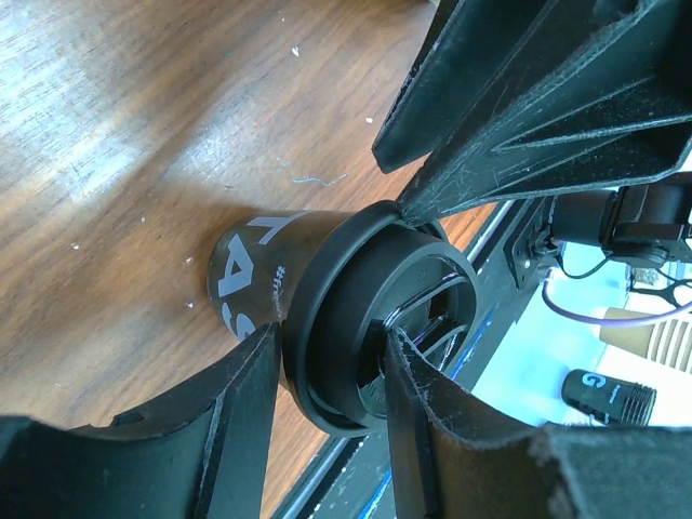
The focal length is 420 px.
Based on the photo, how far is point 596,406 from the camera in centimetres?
64.1

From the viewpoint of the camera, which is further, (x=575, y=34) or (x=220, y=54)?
(x=220, y=54)

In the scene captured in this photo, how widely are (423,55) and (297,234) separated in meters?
0.071

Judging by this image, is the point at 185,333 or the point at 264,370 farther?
the point at 185,333

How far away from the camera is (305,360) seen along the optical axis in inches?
5.11

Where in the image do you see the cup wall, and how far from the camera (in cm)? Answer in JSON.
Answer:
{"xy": [254, 265], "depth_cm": 16.2}

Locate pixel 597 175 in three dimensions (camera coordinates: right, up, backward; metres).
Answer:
(0.074, 0.026, -0.126)

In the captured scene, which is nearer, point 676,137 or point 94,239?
point 676,137

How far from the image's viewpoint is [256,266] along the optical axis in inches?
6.33

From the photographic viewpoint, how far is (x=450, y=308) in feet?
0.546

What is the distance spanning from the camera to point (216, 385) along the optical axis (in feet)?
0.294

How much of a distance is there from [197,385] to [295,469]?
0.736 ft

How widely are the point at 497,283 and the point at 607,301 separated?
19.43 inches

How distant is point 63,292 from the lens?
0.532ft

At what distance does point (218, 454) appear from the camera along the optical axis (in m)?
0.072

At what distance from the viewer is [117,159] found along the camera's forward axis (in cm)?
16.5

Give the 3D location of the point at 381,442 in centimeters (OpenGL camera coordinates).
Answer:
(2.3, -14.9, -34.9)
